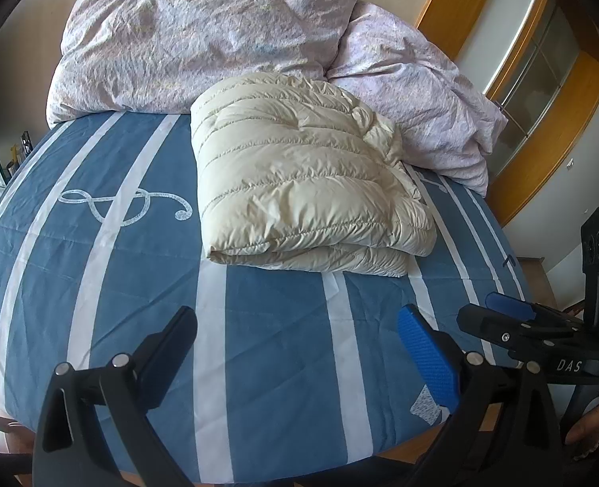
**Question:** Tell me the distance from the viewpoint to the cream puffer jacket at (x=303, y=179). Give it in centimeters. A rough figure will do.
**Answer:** 21 cm

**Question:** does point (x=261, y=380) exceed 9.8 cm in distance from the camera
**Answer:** yes

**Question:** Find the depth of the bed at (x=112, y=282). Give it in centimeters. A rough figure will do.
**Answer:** 19 cm

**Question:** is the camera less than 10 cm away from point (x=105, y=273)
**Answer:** no

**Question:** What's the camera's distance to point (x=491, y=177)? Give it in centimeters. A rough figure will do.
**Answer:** 129 cm

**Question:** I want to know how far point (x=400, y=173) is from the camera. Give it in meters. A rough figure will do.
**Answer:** 0.30 m

